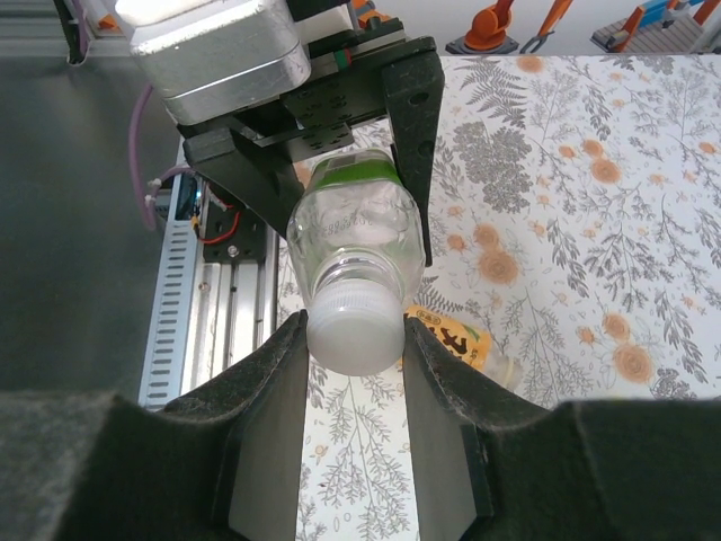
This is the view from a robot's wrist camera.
the white cap at (356, 333), width
Approx. 2.9 centimeters.
Depth estimate for the white cap at (356, 333), please.
Approx. 13.5 centimeters.
What's the distance from my viewpoint to the yellow label at (469, 343)?
Approx. 41.0 centimeters.
